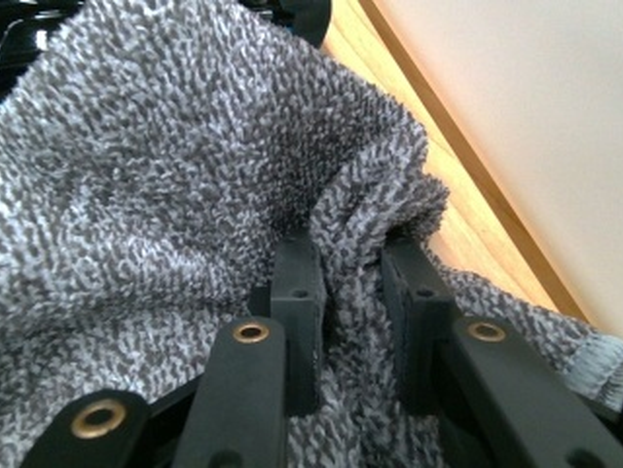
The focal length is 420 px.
Relative to the camera, the cloth at (x=141, y=195) sits at a depth of 7.8 cm.
Relative to the camera, the spot at (x=139, y=266) sits at a depth of 7.7 cm.
Relative to the camera, the spot at (x=146, y=238) sits at a depth of 7.8 cm.
Relative to the camera, the spot at (x=211, y=164) sits at a depth of 7.6 cm.
Relative to the camera, the spot at (x=213, y=244) sits at a depth of 8.2 cm.
Relative to the camera, the spot at (x=341, y=178) sits at a depth of 8.2 cm.
